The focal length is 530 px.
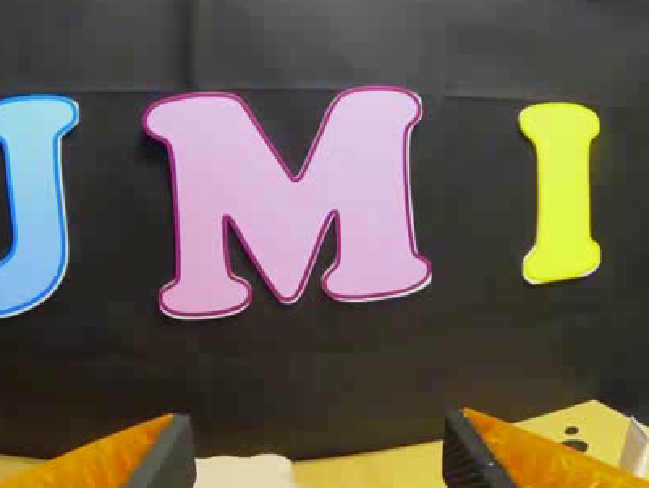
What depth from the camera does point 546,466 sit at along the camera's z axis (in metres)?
0.109

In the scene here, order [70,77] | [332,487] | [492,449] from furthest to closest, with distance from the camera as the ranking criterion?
[332,487], [70,77], [492,449]

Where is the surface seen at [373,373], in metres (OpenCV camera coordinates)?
(0.067, 0.209, 0.721)

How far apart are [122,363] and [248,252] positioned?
0.246m

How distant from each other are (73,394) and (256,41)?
0.603 m

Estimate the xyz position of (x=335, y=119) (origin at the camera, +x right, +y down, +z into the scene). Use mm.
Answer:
(14, -179, 649)

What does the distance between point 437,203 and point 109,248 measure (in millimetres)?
437

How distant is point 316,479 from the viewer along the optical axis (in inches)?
28.92

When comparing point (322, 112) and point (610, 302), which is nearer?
point (322, 112)

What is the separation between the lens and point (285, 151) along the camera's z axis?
649 millimetres

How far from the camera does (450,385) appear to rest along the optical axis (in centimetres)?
75.0

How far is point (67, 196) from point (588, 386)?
891 mm

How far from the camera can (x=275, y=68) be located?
637 millimetres

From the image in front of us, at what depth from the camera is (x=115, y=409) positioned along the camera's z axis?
0.666 meters

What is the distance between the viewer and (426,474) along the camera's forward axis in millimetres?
725

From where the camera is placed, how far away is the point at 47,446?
26.35 inches

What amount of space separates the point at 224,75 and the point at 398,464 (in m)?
0.697

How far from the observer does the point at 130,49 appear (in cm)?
59.1

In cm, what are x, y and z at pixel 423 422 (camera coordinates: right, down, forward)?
(14.9, 31.5, 75.9)

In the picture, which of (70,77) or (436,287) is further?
(436,287)

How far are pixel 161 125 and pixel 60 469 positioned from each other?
22.16 inches

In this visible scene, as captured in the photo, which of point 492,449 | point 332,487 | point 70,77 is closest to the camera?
point 492,449

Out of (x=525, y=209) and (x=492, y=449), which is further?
(x=525, y=209)
